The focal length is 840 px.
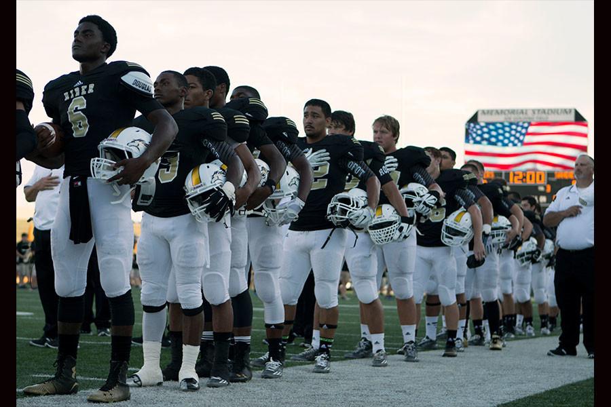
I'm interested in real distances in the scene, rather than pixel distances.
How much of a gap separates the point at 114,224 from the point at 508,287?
8365 mm

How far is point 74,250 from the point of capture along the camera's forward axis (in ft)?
15.2

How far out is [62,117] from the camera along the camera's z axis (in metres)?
4.69

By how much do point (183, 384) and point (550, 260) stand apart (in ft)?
35.9

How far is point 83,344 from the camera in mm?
8047

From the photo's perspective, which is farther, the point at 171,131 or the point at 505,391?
the point at 505,391

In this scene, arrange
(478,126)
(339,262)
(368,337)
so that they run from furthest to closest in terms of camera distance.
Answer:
(478,126), (368,337), (339,262)

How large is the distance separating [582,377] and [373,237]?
2.07 meters

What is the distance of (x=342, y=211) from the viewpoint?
6.63 meters

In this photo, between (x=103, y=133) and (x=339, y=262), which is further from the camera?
(x=339, y=262)

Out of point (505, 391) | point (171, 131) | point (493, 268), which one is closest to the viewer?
point (171, 131)

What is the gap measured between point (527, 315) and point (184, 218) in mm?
8942

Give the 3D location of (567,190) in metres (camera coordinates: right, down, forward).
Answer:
(2.93, -0.14, 9.37)

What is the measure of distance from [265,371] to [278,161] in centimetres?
150

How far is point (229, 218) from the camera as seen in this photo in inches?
215

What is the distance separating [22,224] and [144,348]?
35.4 meters

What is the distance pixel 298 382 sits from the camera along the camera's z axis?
5746mm

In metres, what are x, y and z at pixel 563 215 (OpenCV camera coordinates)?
(2.79, 0.13, 9.06)

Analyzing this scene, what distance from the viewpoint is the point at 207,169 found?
5.03 metres

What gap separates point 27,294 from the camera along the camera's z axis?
2070 cm

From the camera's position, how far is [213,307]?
541 cm

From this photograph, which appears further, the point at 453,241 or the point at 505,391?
the point at 453,241

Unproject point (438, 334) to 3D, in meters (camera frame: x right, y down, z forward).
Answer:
(1.76, 1.73, 11.05)
